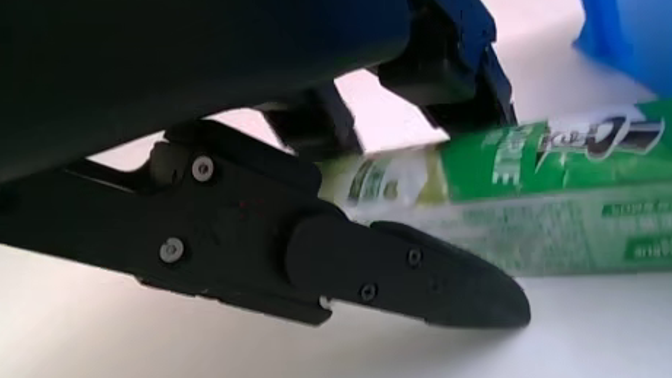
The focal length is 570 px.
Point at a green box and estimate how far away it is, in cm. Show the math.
Location: (548, 190)
Endpoints: (515, 126), (530, 275)
Size in pixels = √((530 - 515)² + (275 - 126)²) = 150 px
Real size ≈ 3.5 cm
Depth = focal length · real size / size in pixels = 570 · 3.5 / 150 = 13.3 cm
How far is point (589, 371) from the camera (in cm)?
11.1
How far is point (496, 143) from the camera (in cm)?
13.4
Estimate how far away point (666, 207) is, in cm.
11.2
